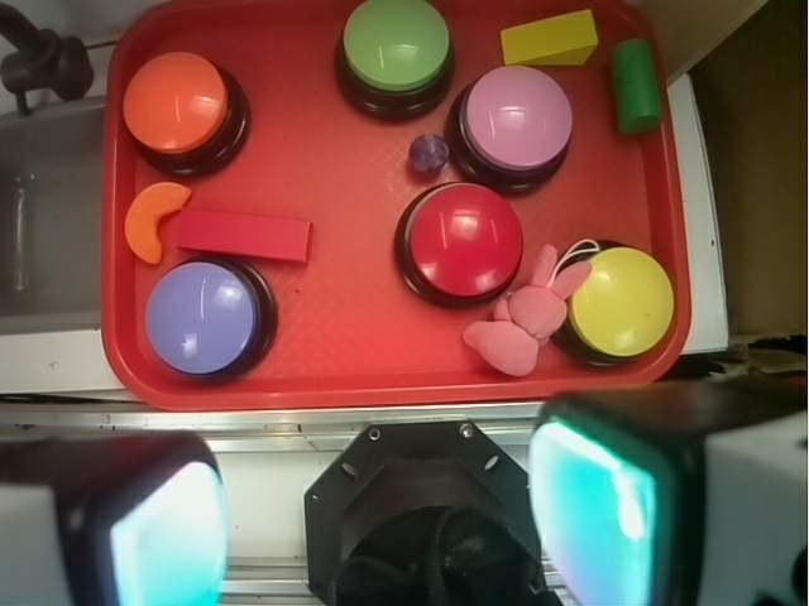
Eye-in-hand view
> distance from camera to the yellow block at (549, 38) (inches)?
~11.6 in.
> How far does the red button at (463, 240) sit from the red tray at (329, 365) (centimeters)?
~12.4 cm.
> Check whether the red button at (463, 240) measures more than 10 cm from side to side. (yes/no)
No.
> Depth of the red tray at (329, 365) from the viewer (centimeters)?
~29.2 cm.
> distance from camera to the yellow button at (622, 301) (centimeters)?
~26.6 cm.
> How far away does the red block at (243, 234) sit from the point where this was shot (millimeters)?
~276 mm.
